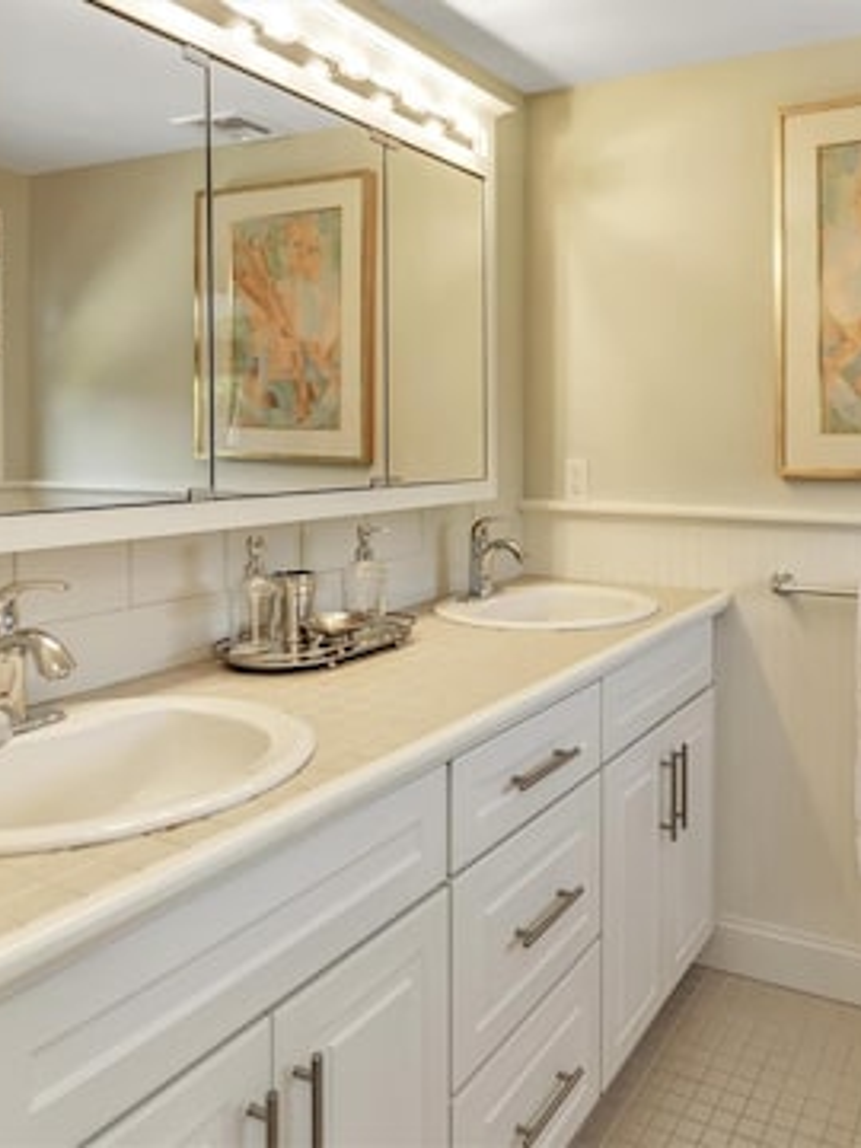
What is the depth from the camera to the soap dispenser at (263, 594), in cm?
178.8
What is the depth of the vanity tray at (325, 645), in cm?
175.0
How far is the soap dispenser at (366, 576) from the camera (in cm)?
205.7
